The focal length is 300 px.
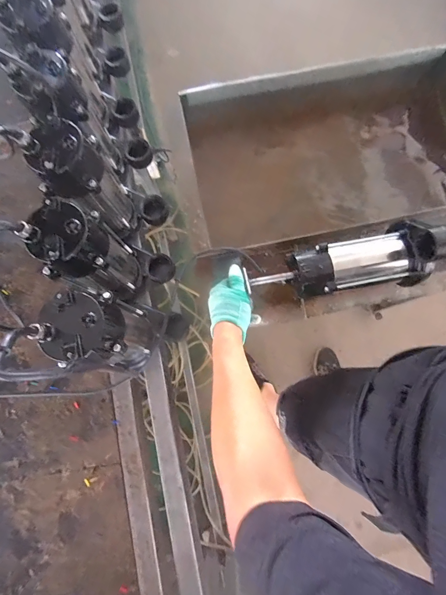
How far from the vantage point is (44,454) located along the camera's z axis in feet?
1.770

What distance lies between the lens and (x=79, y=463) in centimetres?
54.0

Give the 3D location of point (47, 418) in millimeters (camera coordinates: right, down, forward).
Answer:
(-329, 226, 552)

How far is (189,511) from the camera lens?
1.724 feet

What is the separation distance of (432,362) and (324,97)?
70.0cm

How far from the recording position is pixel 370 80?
74.5cm

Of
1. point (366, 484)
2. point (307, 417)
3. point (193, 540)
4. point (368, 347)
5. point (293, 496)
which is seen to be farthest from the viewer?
point (368, 347)

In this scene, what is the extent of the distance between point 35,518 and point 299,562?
1.721 feet

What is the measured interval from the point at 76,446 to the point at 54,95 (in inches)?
22.72

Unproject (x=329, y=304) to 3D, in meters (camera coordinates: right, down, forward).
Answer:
(0.212, 0.014, 0.590)

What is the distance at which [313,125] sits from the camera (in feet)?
2.589

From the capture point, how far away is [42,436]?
544 mm

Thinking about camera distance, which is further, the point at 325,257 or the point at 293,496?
the point at 325,257

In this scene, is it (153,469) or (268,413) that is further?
(153,469)

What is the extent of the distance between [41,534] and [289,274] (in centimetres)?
63.1

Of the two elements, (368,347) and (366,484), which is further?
(368,347)

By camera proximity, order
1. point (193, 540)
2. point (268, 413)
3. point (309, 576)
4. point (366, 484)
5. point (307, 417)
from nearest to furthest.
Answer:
point (309, 576) < point (268, 413) < point (366, 484) < point (193, 540) < point (307, 417)

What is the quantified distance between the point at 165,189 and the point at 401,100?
0.913m

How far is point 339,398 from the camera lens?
1.912 ft

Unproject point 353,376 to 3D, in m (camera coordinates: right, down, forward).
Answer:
(0.264, 0.160, 0.598)

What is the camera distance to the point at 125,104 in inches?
25.14

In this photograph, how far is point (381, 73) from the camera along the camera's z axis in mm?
733

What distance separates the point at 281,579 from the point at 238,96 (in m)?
0.854
